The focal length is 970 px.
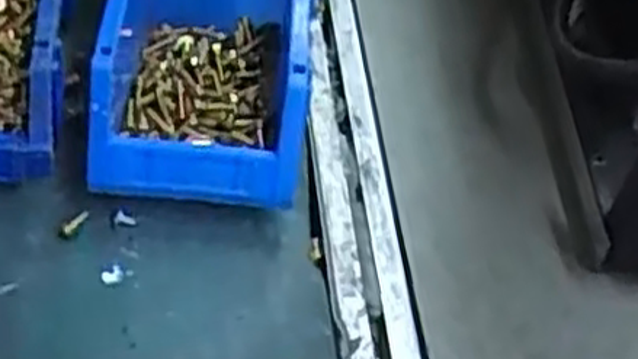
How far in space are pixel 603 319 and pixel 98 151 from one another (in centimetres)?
28.6

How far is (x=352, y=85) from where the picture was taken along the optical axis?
64.4 cm

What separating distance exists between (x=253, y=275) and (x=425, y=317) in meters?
0.095

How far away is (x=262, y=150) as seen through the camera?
1.635ft

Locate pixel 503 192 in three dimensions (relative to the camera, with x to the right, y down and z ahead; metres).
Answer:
(0.113, 0.008, 0.600)

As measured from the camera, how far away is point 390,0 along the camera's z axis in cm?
74.8

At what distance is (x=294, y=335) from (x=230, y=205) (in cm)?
7.9

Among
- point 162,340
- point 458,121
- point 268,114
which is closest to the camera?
point 162,340

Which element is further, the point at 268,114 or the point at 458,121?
the point at 458,121

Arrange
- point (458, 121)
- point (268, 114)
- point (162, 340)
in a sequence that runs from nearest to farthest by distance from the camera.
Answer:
1. point (162, 340)
2. point (268, 114)
3. point (458, 121)

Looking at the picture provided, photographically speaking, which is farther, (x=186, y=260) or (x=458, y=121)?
(x=458, y=121)

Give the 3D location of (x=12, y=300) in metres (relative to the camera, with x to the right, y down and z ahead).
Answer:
(-0.152, 0.060, 0.482)

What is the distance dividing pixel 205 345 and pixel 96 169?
0.105 m

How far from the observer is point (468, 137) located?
64.3 centimetres

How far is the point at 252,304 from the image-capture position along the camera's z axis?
0.495m

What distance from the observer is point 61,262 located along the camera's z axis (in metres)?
0.499

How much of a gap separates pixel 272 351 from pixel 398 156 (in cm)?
18.6

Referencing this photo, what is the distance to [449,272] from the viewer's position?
1.800 ft

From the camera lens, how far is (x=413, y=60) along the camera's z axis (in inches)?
27.41

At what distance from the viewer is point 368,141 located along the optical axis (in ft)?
1.960

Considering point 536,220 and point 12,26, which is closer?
point 12,26

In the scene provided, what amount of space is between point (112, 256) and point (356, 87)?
220 mm

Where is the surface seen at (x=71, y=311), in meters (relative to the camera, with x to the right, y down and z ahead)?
(-0.123, 0.066, 0.482)
